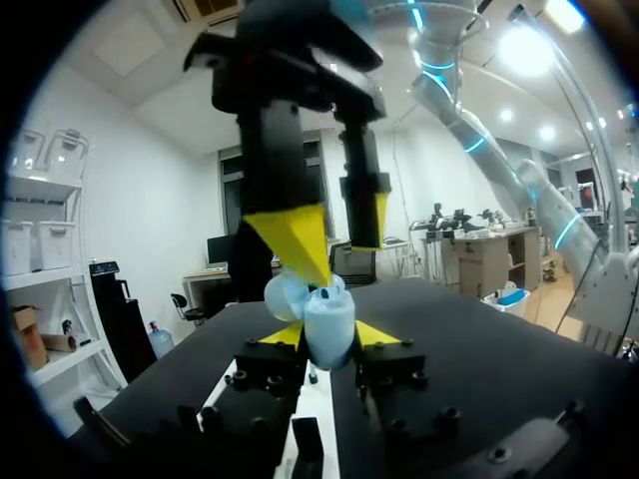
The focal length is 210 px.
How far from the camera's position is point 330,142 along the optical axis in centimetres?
271.6

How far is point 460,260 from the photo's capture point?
65.23 inches

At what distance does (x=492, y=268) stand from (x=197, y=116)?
3.300 m

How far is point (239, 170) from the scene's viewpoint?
2822 millimetres

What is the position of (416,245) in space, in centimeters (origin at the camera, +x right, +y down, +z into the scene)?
(118.4, 2.7, 266.4)

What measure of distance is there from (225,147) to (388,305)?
309.9 centimetres

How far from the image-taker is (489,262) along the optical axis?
1313 millimetres

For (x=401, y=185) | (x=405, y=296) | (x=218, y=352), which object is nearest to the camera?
(x=218, y=352)

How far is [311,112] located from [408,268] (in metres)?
2.386

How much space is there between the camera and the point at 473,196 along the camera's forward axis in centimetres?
266.6

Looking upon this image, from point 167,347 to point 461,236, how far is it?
267.6cm

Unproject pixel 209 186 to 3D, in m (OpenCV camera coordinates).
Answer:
(-1.786, -0.863, 2.687)

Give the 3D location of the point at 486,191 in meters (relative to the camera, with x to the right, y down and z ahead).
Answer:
(2.553, -0.856, 2.621)

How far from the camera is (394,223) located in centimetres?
279.2

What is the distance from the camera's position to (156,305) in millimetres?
1447

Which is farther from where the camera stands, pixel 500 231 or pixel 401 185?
pixel 401 185

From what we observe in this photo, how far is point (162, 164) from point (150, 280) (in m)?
1.322

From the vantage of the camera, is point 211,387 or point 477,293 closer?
point 211,387

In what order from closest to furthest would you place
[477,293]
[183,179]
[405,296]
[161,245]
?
[405,296], [477,293], [161,245], [183,179]

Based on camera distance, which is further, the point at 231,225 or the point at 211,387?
the point at 231,225

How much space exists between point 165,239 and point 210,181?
1.286m

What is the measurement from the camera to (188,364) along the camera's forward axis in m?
0.265

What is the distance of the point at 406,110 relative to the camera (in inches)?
90.20
